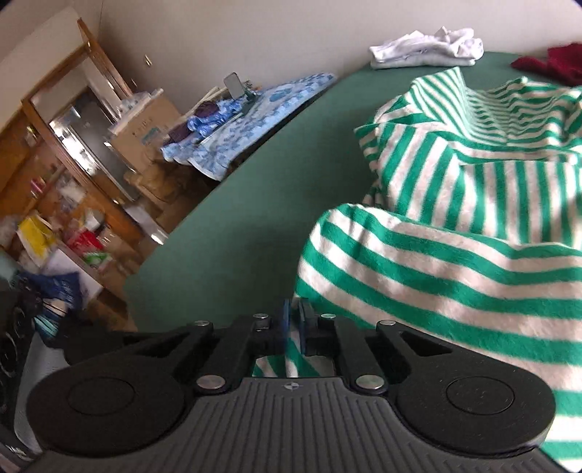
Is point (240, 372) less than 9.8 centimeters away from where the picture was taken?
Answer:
yep
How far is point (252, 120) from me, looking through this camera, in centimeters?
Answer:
65.5 centimeters
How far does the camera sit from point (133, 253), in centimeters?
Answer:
193.1 centimeters
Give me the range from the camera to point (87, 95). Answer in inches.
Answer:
88.6 inches
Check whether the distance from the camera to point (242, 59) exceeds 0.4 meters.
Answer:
yep
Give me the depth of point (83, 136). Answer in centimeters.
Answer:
244.1 centimeters
